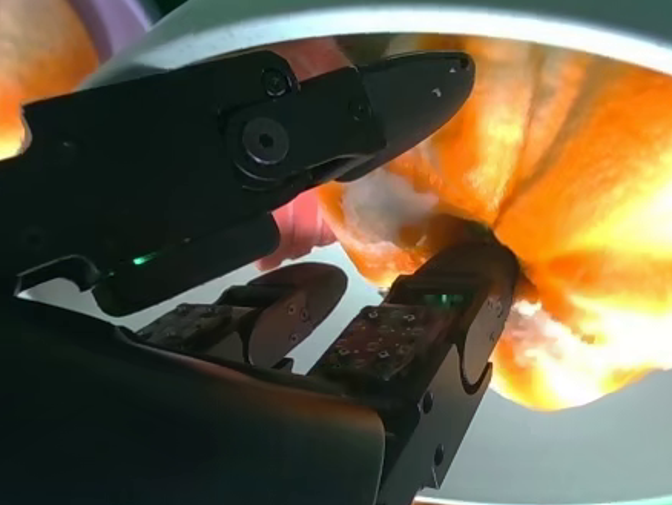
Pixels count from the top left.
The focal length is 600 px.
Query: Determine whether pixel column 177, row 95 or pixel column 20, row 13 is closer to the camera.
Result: pixel column 177, row 95
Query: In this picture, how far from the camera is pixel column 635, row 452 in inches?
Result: roughly 7.1 inches
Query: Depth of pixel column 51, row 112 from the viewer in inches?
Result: roughly 2.7 inches
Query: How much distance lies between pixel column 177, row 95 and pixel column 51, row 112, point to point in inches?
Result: roughly 0.6 inches
